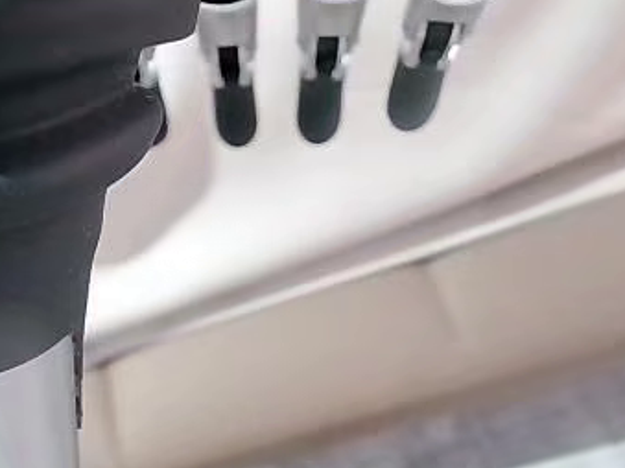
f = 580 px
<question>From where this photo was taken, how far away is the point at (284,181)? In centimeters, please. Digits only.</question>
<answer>32.8</answer>
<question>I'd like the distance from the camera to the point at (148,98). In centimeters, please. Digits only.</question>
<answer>7.0</answer>
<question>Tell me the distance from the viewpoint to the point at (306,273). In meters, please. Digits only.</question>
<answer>0.368</answer>
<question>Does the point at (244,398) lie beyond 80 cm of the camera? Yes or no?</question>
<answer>no</answer>
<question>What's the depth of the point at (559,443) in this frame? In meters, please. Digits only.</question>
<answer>0.527</answer>
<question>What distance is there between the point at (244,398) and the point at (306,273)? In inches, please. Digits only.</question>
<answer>3.5</answer>
